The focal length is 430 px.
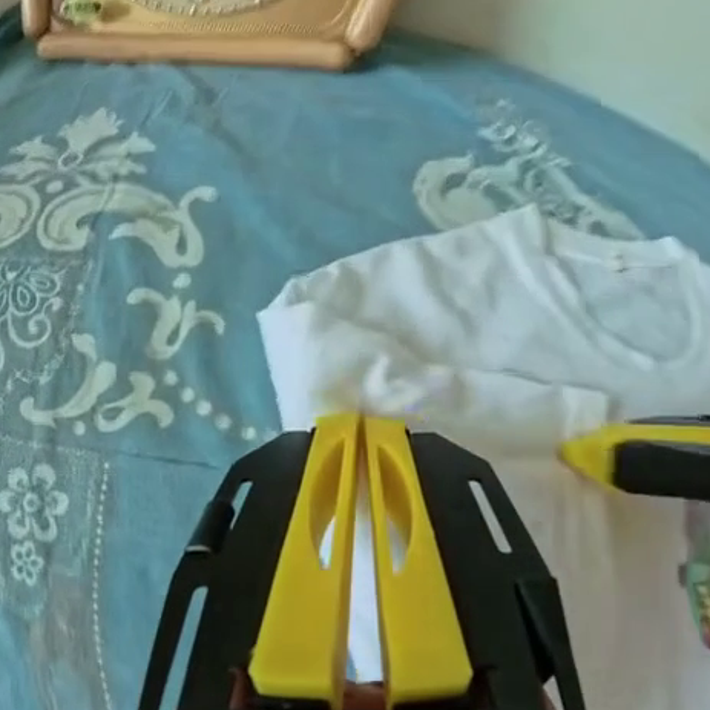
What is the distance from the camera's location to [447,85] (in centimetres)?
43.5

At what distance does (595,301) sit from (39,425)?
373mm

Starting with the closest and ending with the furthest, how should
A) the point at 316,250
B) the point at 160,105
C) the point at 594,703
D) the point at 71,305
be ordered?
the point at 594,703 → the point at 71,305 → the point at 316,250 → the point at 160,105

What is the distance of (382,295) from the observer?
25.5 centimetres

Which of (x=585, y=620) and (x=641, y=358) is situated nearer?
(x=585, y=620)

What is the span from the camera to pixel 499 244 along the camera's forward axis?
29.9cm

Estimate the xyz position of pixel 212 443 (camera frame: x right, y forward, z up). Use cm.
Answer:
(-7.0, 20.1, -4.2)

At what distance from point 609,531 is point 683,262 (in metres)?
0.309

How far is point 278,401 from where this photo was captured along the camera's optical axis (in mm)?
213

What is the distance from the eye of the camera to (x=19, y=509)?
0.165 m

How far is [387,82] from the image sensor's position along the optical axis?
414 millimetres

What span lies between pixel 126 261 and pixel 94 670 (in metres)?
0.228

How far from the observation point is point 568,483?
0.726 ft

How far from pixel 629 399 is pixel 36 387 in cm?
36.8

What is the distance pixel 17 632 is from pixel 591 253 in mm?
457

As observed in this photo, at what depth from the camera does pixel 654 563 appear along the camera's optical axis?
20.6 cm

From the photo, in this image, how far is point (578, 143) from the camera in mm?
434

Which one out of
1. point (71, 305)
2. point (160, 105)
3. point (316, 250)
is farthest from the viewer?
point (160, 105)

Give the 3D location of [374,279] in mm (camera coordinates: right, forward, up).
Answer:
(12, 259, 45)

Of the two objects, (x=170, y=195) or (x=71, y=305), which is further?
(x=170, y=195)

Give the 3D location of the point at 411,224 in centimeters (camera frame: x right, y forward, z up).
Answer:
(4.0, 30.8, 9.5)

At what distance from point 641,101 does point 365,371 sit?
666 millimetres

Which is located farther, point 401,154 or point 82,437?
point 401,154
